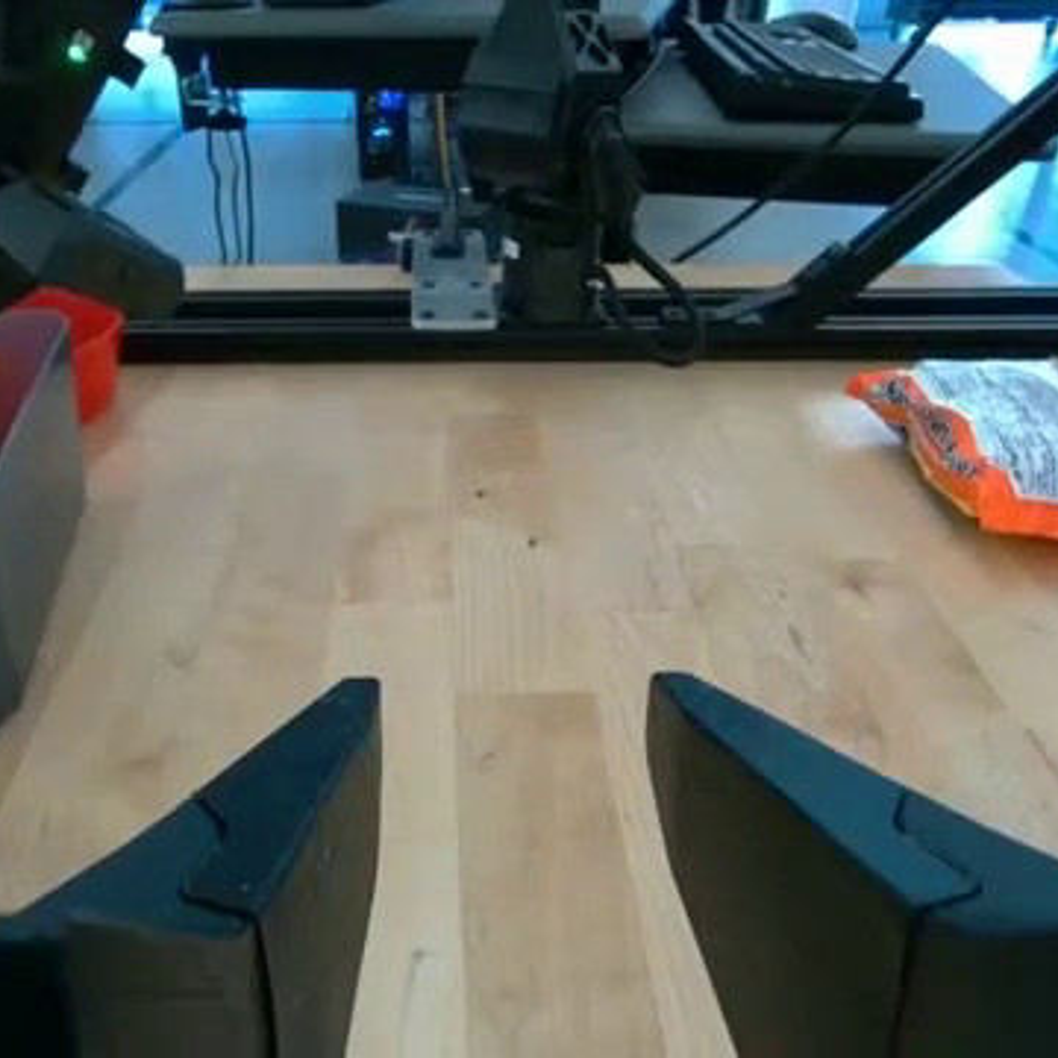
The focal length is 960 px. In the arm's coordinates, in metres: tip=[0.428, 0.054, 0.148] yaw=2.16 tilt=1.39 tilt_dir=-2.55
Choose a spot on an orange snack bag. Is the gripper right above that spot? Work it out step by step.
Orange snack bag: at (1047, 459)
Spot straight below the gripper: below the image
Offset right in the image ≈ 0.249 m
Offset up in the image ≈ 0.272 m
Image right, in the arm's axes = (cos(yaw), sin(yaw)) = (cos(2.16), sin(2.16)) = (-0.556, 0.831)
Image up, in the arm's axes = (-sin(yaw), cos(yaw)) = (-0.831, -0.556)
Move = offset right * image right + offset up * image up = 0.249 * (-0.556, 0.831) + 0.272 * (-0.831, -0.556) = (-0.364, 0.056) m
Target = tip + move = (0.428, 0.054) + (-0.364, 0.056) = (0.064, 0.110) m
Distance to move = sqrt((-0.364)^2 + 0.056^2) = 0.368 m
Lined up (within 0.02 m)? 0.368 >= 0.02, so no
